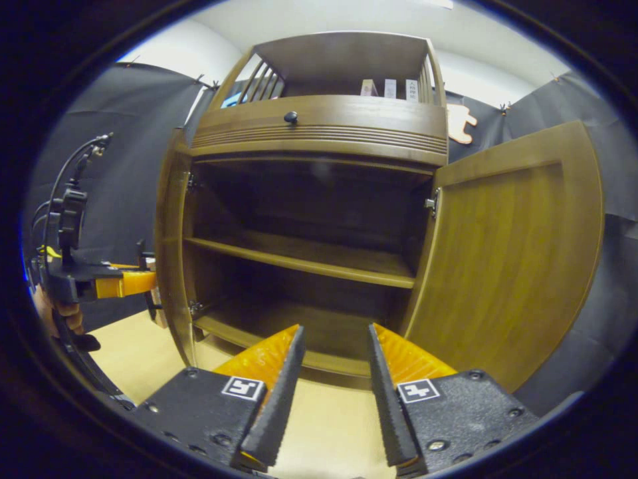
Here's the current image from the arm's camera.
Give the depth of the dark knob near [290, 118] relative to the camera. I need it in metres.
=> 0.331 m.
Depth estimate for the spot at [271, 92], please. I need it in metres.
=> 0.723 m.
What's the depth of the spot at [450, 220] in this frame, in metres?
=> 0.256 m.
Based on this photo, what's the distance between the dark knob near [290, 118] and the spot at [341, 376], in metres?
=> 0.768 m.
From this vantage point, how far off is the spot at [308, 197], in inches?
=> 26.6 in.
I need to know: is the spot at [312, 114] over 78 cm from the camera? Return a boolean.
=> False
